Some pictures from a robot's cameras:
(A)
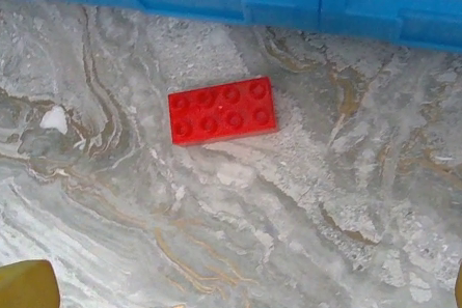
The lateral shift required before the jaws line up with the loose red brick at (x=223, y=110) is 2cm left.
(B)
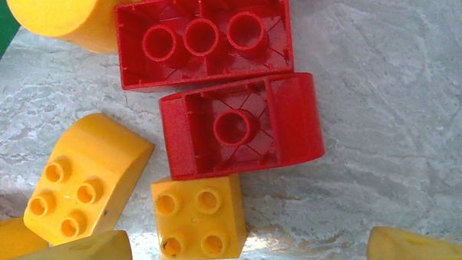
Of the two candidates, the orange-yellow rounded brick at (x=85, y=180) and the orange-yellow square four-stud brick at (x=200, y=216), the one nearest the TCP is the orange-yellow square four-stud brick.
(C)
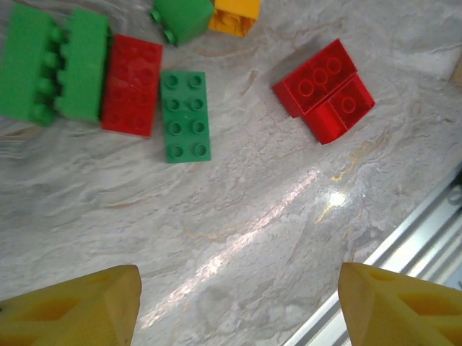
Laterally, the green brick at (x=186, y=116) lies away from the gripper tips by 4cm left.
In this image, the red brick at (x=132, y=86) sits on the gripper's left.
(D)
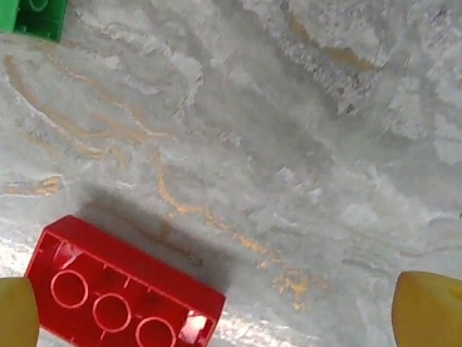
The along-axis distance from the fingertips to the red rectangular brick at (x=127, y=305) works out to 5cm.
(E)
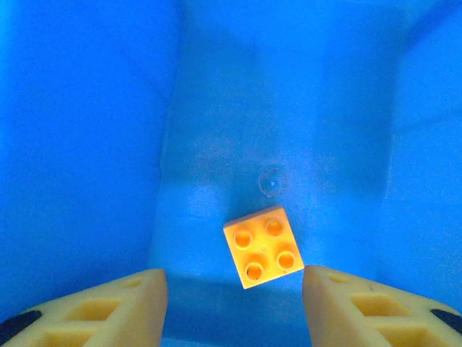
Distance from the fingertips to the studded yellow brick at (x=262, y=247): 4cm.
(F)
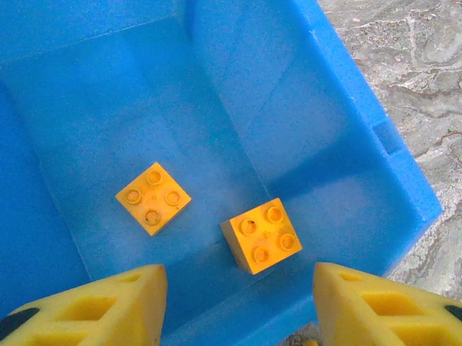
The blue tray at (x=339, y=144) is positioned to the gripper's right.
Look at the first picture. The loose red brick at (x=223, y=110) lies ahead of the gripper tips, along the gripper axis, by 15cm.
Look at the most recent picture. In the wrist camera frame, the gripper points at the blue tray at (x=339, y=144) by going up.
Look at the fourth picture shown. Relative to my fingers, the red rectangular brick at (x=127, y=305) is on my left.
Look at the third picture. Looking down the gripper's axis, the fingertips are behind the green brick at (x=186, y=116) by 13cm.
